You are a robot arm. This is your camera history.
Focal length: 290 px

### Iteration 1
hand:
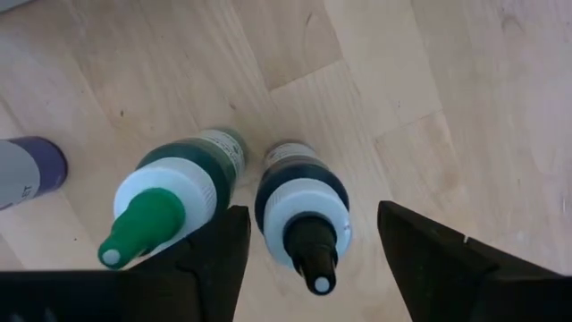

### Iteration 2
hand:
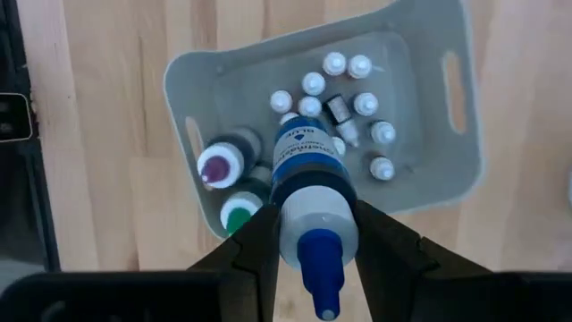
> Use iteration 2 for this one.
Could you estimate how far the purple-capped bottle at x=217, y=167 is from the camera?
I'd say 190 mm.
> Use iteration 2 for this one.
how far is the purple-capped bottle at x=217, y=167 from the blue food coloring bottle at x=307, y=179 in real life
97 mm
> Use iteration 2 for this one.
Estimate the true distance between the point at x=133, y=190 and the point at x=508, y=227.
Straight line: 381 mm.
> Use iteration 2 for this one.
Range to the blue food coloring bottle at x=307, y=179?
Roughly 108 mm from the viewpoint.
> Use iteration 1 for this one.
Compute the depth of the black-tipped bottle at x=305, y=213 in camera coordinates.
Roughly 85 mm from the viewpoint.
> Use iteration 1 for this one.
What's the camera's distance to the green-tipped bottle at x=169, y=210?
Close to 73 mm.
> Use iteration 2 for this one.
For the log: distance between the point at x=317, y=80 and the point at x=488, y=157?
180 mm
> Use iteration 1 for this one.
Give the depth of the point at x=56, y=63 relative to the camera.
It's about 161 mm away.
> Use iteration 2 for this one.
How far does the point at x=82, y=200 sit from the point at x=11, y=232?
Roughly 94 mm.
